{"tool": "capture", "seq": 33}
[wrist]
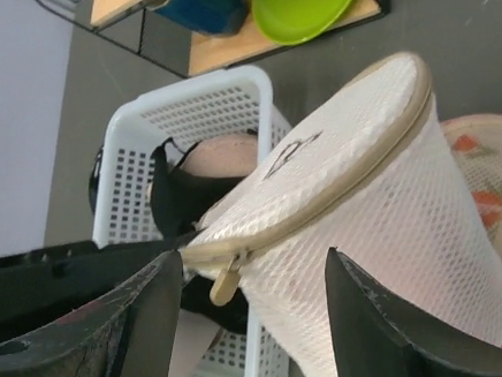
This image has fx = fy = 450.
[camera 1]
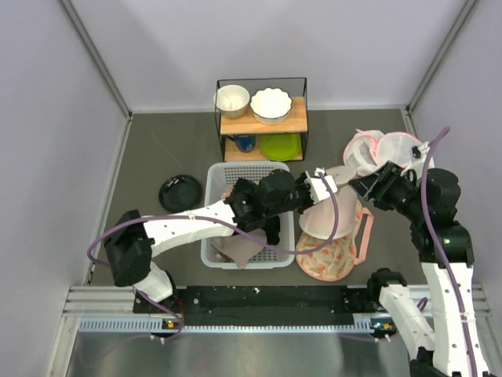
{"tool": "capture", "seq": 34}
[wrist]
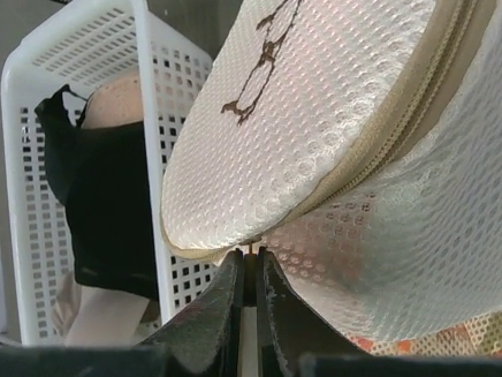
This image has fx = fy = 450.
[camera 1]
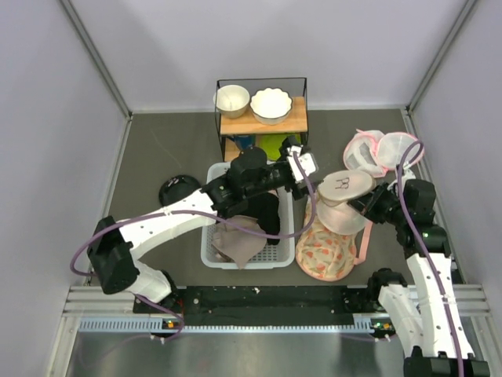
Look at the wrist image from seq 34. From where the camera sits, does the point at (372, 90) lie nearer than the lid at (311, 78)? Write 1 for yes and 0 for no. 1
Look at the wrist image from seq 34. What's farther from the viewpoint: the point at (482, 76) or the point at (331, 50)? The point at (331, 50)
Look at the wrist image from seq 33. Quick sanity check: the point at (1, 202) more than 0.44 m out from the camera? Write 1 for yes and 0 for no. 1
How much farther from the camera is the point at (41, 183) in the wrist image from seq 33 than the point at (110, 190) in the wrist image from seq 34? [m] 0.555 m
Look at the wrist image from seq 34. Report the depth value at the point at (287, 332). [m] About 0.081 m
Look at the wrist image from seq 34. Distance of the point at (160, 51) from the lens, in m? About 0.327 m
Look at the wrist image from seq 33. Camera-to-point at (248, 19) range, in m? About 0.575 m
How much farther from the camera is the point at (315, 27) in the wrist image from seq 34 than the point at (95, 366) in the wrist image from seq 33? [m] 0.065 m
